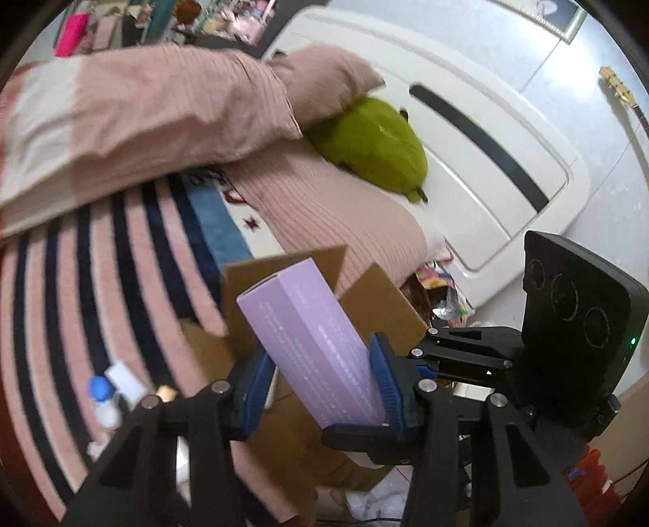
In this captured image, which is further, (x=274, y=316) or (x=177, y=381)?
(x=177, y=381)

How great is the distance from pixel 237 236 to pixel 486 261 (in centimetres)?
62.6

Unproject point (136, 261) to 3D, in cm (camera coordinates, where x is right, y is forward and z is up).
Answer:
(-27.7, 29.4, 2.0)

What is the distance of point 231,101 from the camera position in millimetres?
349

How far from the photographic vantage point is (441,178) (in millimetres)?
615

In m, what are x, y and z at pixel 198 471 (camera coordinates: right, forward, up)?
(-0.030, 0.040, -0.047)

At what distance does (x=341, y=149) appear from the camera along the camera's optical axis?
0.563 m

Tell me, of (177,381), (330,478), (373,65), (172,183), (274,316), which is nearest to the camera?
(274,316)

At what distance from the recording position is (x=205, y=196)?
0.439 meters

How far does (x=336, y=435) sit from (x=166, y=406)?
2.49 inches

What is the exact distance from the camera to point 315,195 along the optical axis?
1.568 ft

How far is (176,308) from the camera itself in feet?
0.956

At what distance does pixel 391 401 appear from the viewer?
7.5 centimetres

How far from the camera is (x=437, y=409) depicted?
0.062 metres

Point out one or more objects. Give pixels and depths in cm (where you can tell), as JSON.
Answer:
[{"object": "bed", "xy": [81, 284]}, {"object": "long lilac carton", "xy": [312, 341], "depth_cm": 9.2}, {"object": "rolled pink duvet", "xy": [142, 122], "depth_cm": 26.0}]

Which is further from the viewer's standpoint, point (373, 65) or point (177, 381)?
point (373, 65)

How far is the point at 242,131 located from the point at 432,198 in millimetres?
532

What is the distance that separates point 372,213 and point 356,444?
1.519ft
